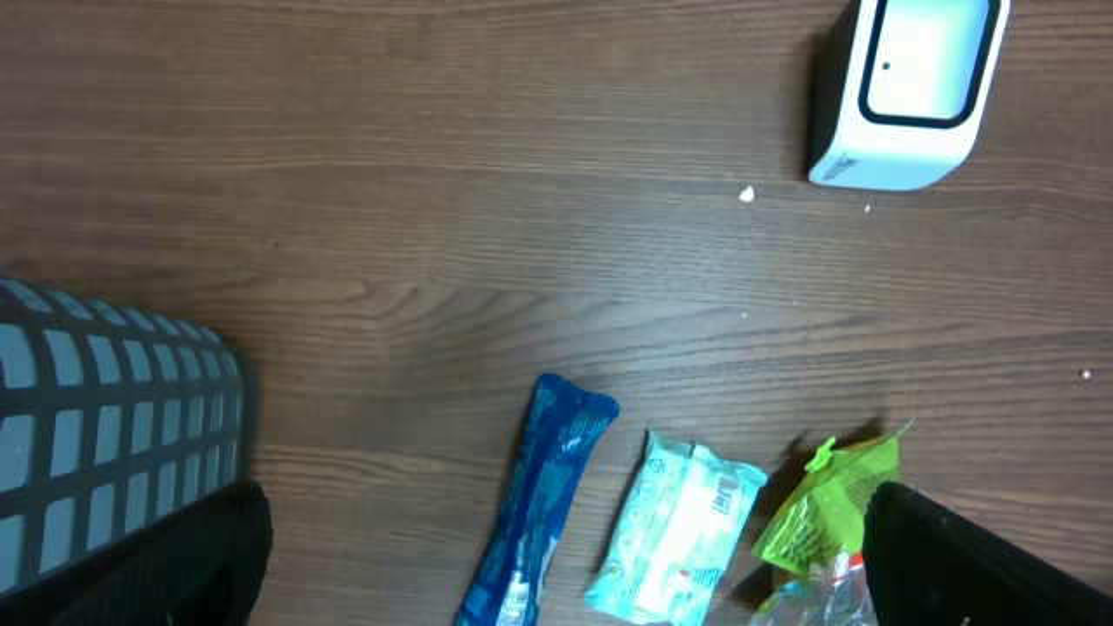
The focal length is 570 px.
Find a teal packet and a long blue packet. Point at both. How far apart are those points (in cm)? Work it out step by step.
Teal packet: pixel (693, 492), depth ≈ 37.3 cm
Long blue packet: pixel (574, 414), depth ≈ 37.7 cm
Gap across the image ≈ 9.4 cm
Depth gap = 37.7 − 37.3 = 0.4 cm
Distance = √(gap across the image² + depth gap²) = √(9.4² + 0.4²) = 9.4 cm
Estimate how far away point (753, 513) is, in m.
0.403
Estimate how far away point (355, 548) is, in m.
0.406
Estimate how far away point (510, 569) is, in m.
0.370
